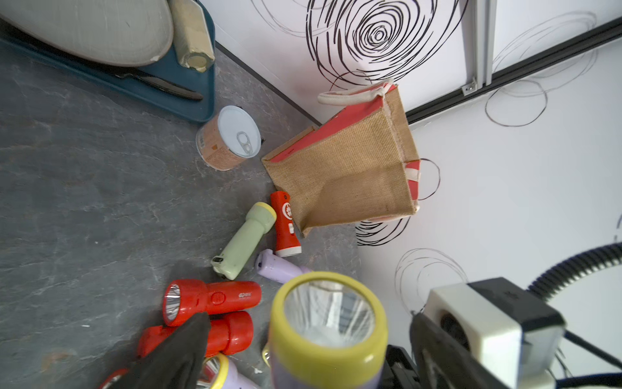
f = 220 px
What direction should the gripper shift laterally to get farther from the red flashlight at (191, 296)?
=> right
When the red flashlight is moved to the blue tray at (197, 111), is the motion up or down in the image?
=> up
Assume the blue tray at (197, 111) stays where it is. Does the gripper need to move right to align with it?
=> no
